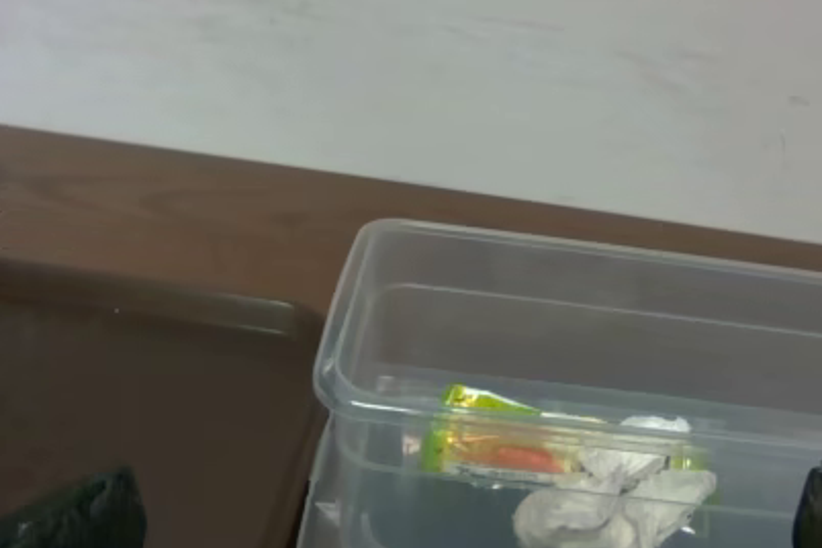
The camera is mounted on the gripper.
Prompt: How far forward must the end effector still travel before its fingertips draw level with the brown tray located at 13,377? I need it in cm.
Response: 20.8 cm forward.

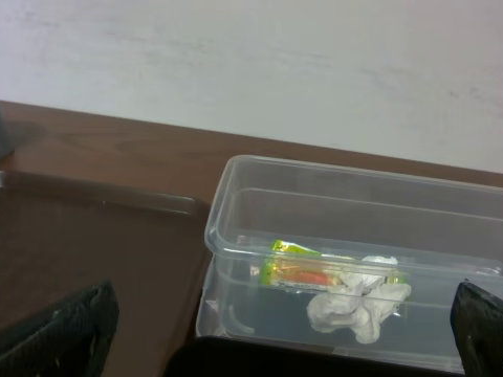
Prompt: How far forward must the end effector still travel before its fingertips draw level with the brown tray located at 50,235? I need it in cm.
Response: 20.9 cm forward.

